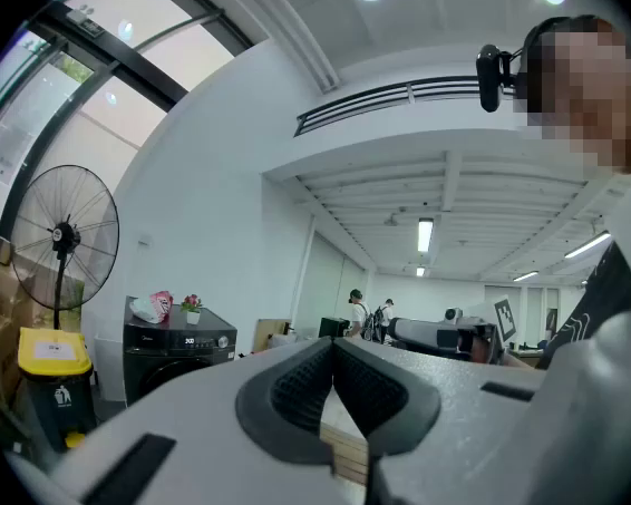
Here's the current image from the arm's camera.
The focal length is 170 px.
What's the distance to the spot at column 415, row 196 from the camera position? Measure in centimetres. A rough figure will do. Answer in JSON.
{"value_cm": 200}
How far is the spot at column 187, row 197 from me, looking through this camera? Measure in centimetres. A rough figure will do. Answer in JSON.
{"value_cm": 127}
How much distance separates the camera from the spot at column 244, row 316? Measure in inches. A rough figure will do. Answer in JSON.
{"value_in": 71}
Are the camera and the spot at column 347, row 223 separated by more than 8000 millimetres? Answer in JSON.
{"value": false}
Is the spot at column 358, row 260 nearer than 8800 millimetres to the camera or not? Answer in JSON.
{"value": true}
